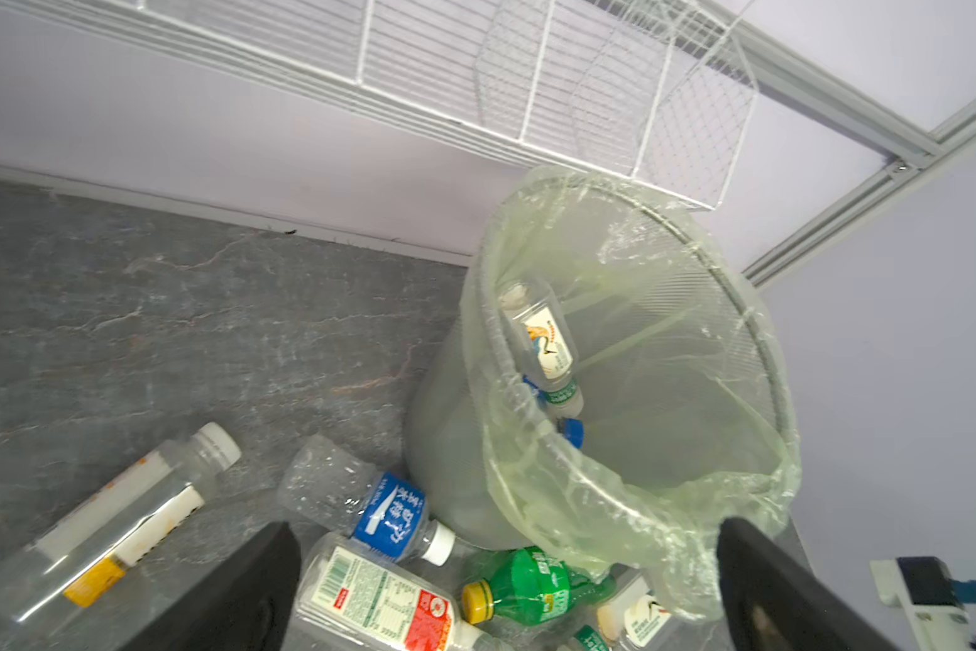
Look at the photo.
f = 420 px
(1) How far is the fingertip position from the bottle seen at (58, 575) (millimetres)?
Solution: Something like 364 mm.
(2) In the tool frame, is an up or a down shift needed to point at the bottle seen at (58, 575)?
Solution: It's down in the gripper's frame.
